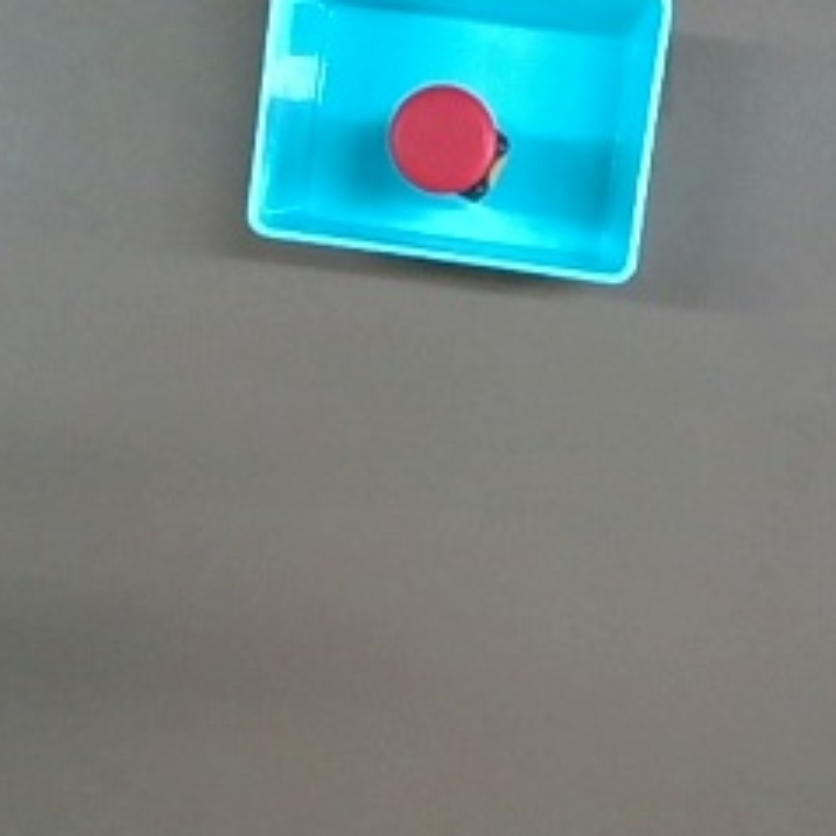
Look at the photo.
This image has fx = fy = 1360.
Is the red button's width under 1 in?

no

